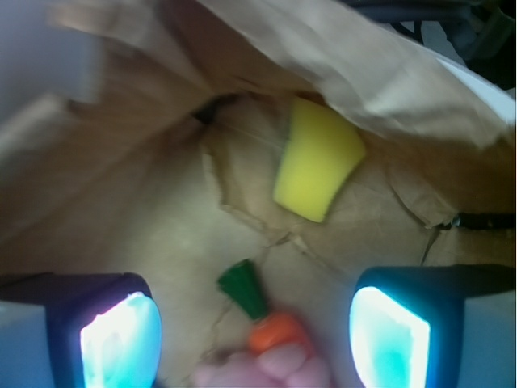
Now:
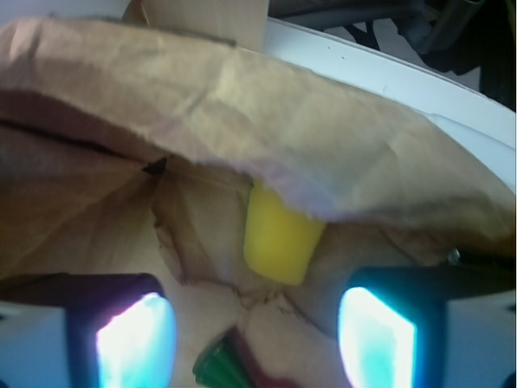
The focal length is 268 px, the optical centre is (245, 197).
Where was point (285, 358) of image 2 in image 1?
[294, 292]
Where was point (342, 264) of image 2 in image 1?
[355, 220]
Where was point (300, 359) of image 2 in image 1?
[307, 295]
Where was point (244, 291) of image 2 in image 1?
[267, 229]
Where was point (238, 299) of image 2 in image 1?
[261, 235]
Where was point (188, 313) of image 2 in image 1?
[218, 240]
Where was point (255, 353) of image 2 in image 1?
[269, 283]
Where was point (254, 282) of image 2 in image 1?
[277, 222]
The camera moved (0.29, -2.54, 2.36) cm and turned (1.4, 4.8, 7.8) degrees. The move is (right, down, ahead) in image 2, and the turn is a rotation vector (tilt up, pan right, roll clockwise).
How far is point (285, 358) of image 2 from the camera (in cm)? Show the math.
Same point in image 1: (294, 292)
Lens distortion: small
Without the rotation = (294, 292) rotated by (-1.4, -4.8, -7.8) degrees = (284, 292)
Disparity in y = 292 - 358 = -66 px
Pixels from centre = 292 - 197 = 95 px
Depth = (focal length * move down - pixels from centre * move ahead) / disparity = (268 * (-2.54) - 95 * 2.36) / (-66) = (-680.72 - 224.2) / (-66) = -904.92 / (-66) = 13.7 cm
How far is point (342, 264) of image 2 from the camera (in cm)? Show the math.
Same point in image 1: (355, 220)
Lens distortion: small
Without the rotation = (355, 220) rotated by (-1.4, -4.8, -7.8) degrees = (332, 213)
Disparity in y = 213 - 264 = -51 px
Pixels from centre = 213 - 197 = 16 px
Depth = (focal length * move down - pixels from centre * move ahead) / disparity = (268 * (-2.54) - 16 * 2.36) / (-51) = (-680.72 - 37.76) / (-51) = -718.48 / (-51) = 14.1 cm
